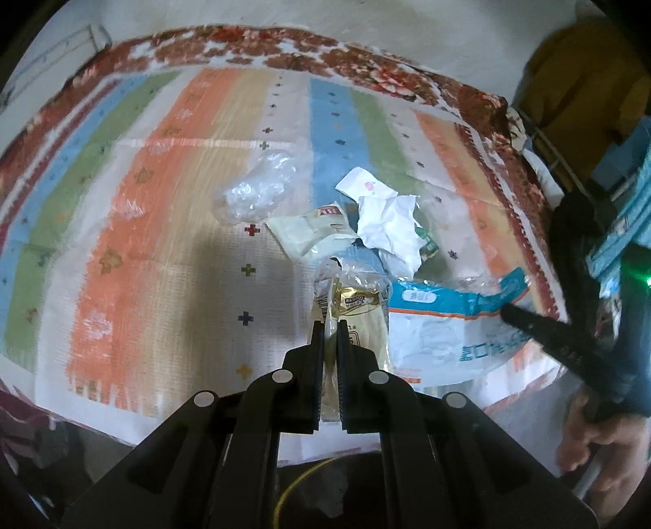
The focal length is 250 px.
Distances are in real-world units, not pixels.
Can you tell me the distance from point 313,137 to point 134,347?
0.45m

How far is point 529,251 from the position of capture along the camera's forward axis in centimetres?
50.2

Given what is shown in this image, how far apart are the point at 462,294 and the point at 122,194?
46.1 cm

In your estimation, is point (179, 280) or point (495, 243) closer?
point (179, 280)

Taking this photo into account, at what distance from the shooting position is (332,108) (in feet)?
1.68

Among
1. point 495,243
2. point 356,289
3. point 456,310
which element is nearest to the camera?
point 356,289

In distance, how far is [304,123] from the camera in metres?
0.45

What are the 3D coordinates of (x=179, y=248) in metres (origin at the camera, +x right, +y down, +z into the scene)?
(-0.184, -0.026, 0.267)

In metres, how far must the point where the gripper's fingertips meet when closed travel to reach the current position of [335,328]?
0.01

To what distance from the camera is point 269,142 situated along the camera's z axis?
1.289ft

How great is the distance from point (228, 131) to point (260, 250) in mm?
266

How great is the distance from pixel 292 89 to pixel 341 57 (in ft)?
1.24

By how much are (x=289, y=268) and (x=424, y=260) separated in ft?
0.63

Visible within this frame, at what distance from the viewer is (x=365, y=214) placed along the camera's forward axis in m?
0.32

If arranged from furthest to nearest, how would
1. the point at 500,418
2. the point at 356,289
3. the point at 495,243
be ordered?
the point at 495,243 → the point at 500,418 → the point at 356,289

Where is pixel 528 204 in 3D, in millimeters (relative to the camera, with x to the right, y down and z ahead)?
(689, -223, 641)

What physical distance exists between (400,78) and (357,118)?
46.0 centimetres

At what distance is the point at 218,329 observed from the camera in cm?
24.1

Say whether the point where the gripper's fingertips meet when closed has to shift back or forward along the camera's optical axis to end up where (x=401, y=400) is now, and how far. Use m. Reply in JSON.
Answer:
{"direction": "back", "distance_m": 0.067}

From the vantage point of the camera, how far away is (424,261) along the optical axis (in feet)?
1.14

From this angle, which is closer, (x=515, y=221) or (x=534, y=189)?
(x=515, y=221)

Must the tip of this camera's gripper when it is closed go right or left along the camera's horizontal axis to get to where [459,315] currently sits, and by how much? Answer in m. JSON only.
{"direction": "right", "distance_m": 0.117}

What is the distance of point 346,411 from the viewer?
0.215ft

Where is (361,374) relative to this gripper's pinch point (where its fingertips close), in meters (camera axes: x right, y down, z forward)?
(0.011, 0.001, -0.050)

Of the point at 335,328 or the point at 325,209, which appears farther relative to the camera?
the point at 325,209

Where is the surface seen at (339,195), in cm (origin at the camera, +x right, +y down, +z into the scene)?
(1.7, -11.7, 38.4)

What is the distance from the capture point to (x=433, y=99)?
2.413 ft
